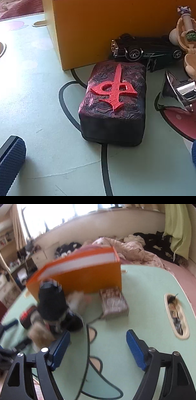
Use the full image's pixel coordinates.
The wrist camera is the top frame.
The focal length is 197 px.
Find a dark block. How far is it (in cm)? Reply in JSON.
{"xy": [114, 104], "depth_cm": 10.8}
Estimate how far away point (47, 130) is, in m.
0.13
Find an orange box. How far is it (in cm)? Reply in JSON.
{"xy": [125, 21], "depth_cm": 17.3}
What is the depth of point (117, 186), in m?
0.10
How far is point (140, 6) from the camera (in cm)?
16.9
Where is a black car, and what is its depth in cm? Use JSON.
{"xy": [147, 51], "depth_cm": 16.4}
